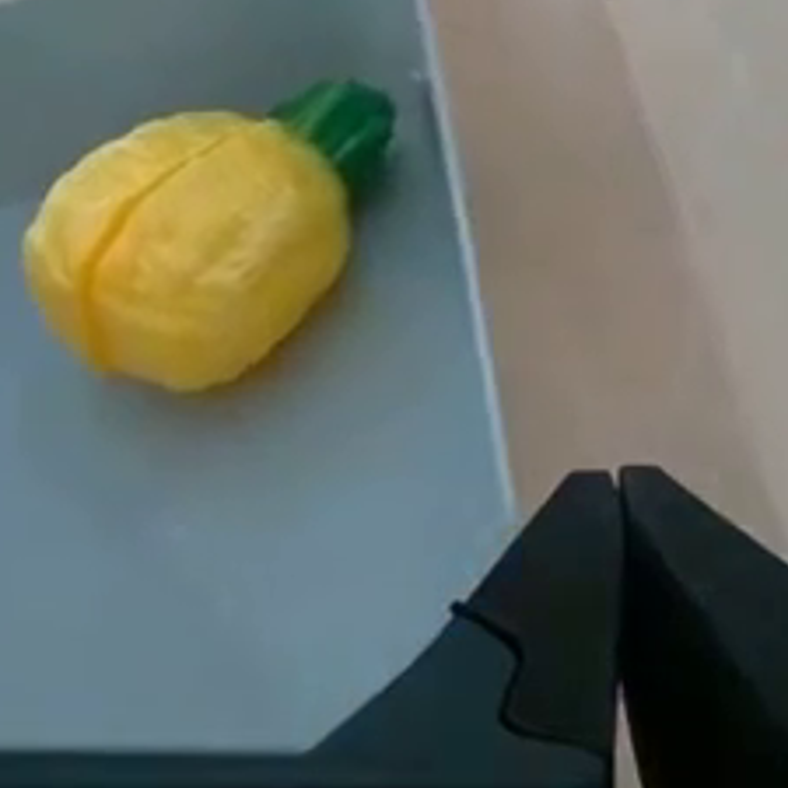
- width of the yellow produce @ column 187, row 232: 6 centimeters
- distance camera to the yellow produce @ column 187, row 232: 20 centimeters
